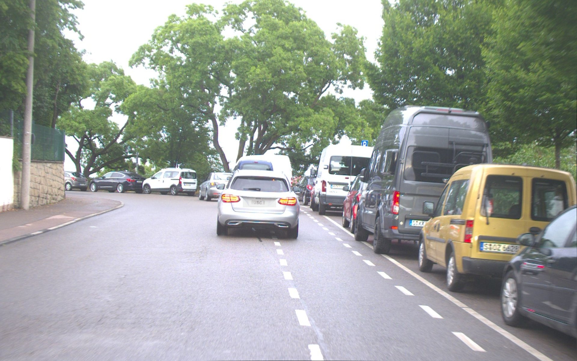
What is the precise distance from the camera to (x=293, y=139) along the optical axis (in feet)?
213

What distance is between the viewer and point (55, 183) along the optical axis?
38.1 metres

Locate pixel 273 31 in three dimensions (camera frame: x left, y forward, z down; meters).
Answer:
(0.83, 64.20, -9.00)

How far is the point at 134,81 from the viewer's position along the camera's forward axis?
257ft

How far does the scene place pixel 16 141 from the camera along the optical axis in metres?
32.0

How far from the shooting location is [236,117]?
65.8 m

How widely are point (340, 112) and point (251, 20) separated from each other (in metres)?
9.56

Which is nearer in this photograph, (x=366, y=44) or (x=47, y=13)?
(x=47, y=13)

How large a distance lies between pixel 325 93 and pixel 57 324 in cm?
6225

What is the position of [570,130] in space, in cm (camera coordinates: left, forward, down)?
(-518, 1879, -84)

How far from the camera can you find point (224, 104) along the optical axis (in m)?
69.8

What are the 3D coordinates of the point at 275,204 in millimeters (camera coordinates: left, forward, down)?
(232, 21186, 558)

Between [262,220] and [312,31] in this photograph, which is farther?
[312,31]

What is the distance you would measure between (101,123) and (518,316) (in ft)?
229

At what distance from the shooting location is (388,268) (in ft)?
56.3

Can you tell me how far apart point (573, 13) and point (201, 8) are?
201 feet

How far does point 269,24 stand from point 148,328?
59.9 m

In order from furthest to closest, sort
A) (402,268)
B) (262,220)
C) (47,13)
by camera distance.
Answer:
(47,13) → (262,220) → (402,268)

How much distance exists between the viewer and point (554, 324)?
981cm

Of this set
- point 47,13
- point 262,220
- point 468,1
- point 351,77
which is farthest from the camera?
point 351,77

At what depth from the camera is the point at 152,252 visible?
18.5 metres

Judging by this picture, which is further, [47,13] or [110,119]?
[110,119]

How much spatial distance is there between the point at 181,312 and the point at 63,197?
29.2 metres
